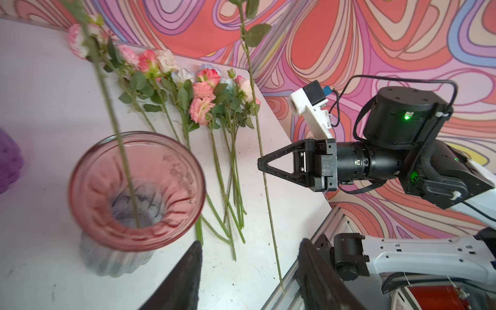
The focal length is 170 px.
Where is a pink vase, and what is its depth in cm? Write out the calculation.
Location: (117, 247)
Edges: (91, 147), (165, 245)
Size in the image = √((165 - 91)² + (245 - 147)²) = 123 px
Real size ≈ 9.1 cm
Depth = focal length · real size / size in the image = 170 · 9.1 / 123 = 12.6 cm
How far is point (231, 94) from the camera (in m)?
0.56
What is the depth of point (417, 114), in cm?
20.1
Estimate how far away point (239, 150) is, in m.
0.55
